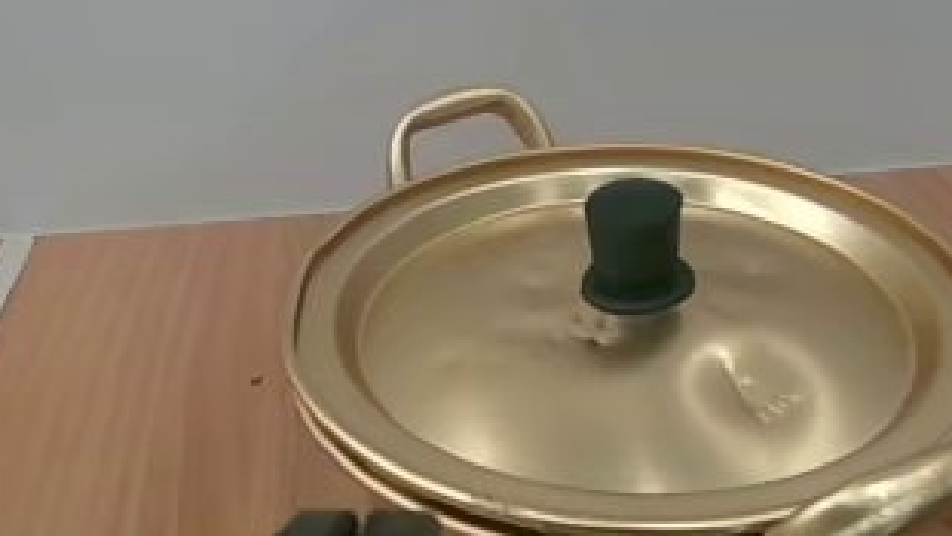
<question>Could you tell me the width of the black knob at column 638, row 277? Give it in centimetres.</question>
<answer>2.0</answer>
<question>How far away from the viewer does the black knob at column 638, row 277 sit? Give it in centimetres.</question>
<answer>27.8</answer>
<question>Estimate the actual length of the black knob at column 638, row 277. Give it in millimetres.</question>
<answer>32</answer>
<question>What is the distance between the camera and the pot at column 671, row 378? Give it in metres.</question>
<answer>0.261</answer>
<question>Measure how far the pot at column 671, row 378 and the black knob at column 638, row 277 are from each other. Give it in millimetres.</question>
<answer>28</answer>
